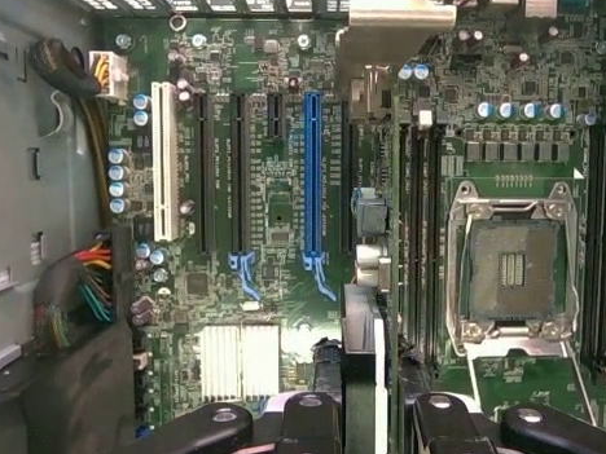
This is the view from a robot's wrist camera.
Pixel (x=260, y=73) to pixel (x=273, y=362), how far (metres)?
0.165 m.
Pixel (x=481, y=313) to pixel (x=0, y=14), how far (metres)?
0.276 m.
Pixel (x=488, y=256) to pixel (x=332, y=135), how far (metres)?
0.114 m.
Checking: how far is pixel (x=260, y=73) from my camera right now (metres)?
0.284 m.
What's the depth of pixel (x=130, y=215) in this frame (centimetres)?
29.4 cm.
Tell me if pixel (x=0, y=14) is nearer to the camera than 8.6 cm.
No.
